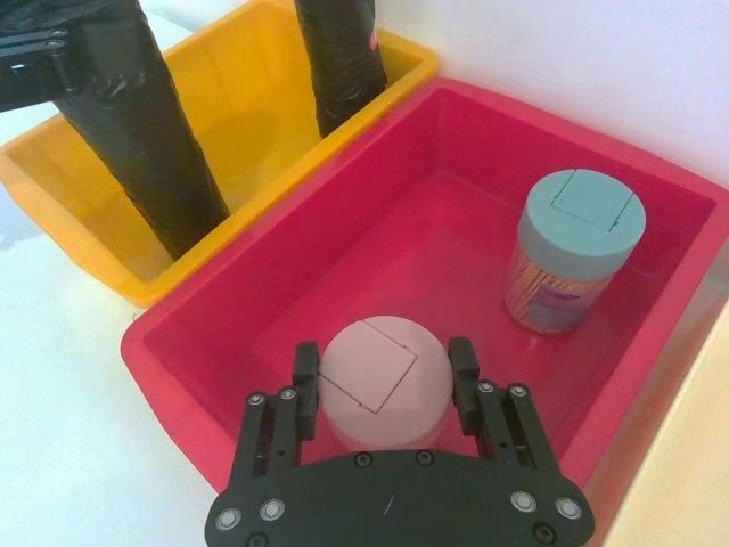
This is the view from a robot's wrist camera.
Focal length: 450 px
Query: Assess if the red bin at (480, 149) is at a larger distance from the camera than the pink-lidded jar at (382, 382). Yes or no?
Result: yes
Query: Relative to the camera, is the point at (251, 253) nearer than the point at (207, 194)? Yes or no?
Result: yes
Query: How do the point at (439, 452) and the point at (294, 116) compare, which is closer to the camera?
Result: point at (439, 452)
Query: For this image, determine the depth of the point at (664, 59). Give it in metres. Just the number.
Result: 0.217
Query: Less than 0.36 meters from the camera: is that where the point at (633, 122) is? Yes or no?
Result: yes
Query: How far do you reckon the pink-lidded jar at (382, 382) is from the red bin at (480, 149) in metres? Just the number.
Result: 0.185
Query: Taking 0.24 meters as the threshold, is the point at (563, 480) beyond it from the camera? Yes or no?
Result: no
